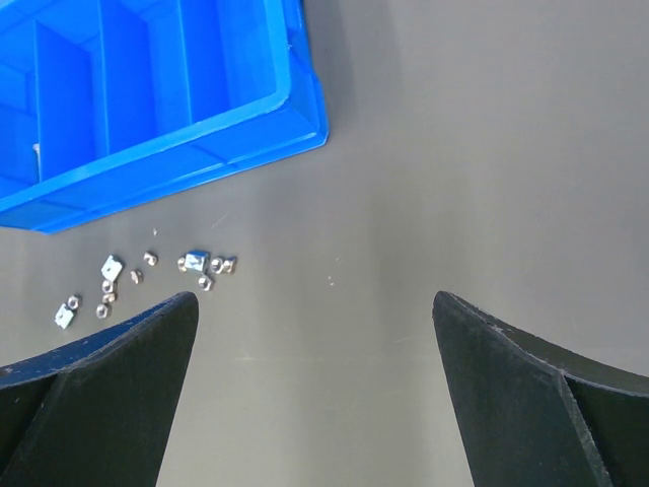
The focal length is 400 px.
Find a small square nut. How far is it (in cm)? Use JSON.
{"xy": [114, 266], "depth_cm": 37.8}
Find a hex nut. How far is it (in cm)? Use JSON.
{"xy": [149, 258], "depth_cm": 36.6}
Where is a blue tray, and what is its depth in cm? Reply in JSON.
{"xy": [136, 101], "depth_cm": 35.8}
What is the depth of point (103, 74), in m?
0.33
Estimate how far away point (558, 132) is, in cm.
25.8
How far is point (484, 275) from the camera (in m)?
0.27
